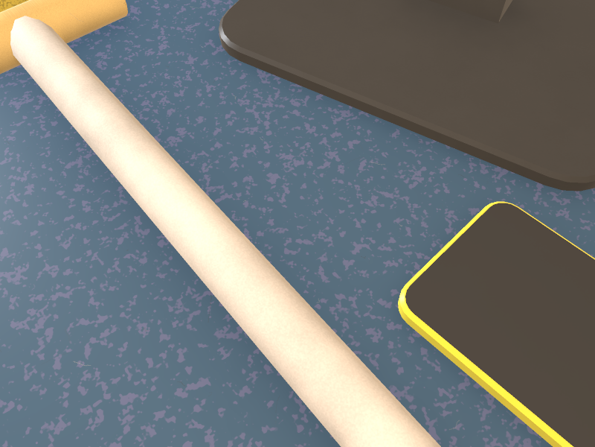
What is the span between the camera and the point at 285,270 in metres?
0.246

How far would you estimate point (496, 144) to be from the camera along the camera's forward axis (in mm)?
272

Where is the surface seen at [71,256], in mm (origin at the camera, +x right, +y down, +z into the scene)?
(-97, 14, 250)

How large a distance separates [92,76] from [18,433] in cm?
16.3

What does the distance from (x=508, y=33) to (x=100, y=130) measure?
220mm

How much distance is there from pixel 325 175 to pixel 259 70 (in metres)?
0.080

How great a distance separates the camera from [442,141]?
0.282 metres

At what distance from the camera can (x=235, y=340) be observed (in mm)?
228

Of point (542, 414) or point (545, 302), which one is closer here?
point (542, 414)

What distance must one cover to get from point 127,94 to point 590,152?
0.756 feet

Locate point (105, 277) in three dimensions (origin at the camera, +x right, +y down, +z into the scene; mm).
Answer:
(-81, 23, 244)

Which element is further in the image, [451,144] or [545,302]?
[451,144]

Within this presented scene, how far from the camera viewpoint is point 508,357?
0.706 ft

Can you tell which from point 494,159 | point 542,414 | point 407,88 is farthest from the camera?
point 407,88

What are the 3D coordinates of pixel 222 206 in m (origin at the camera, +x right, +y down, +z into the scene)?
(-0.034, -0.008, 0.264)

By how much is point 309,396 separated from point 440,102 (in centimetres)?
16.3

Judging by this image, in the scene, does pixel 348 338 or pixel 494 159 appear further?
pixel 494 159

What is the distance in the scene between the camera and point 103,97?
270 mm

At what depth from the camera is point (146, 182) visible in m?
0.242

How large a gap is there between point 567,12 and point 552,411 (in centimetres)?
23.1

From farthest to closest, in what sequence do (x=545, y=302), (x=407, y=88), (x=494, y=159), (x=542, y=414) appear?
(x=407, y=88), (x=494, y=159), (x=545, y=302), (x=542, y=414)

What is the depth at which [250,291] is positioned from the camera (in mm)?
212

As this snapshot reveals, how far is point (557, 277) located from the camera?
0.234 metres
